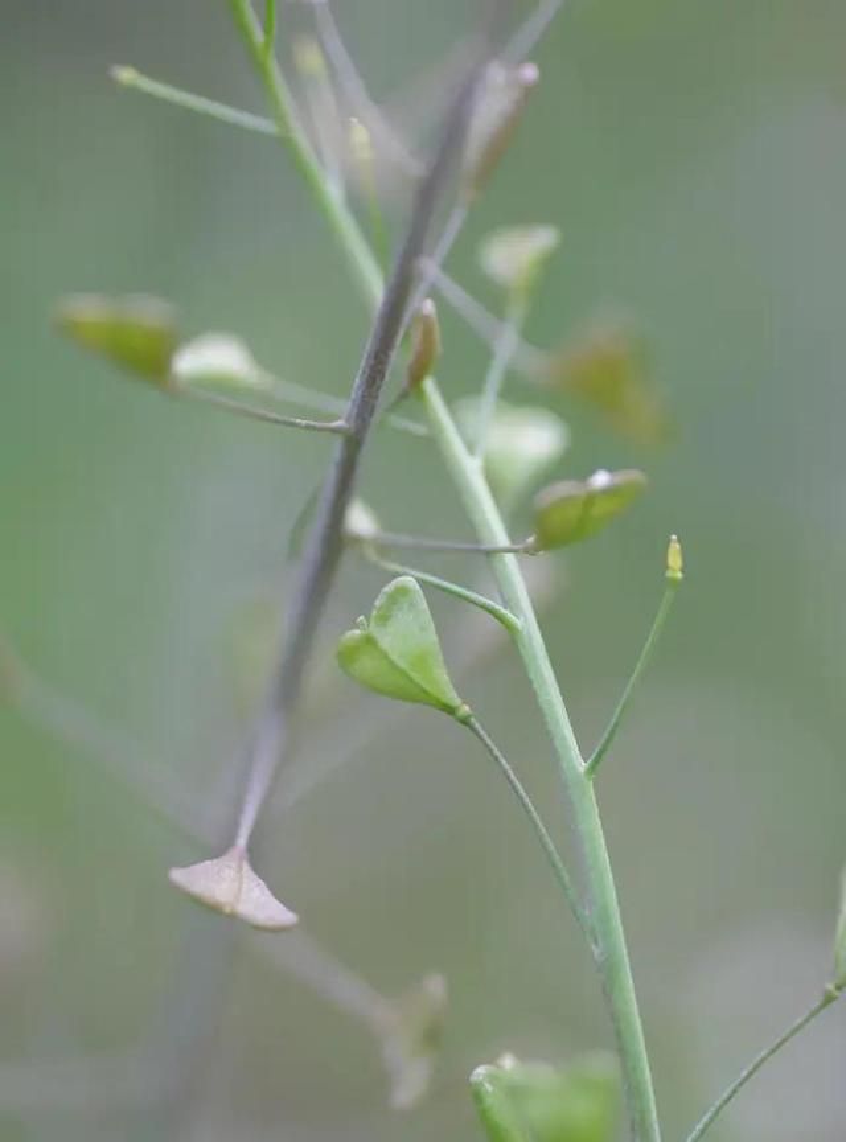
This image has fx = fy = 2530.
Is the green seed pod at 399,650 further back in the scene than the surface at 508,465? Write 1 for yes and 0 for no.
0

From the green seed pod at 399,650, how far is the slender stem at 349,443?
11mm

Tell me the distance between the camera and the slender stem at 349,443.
117mm

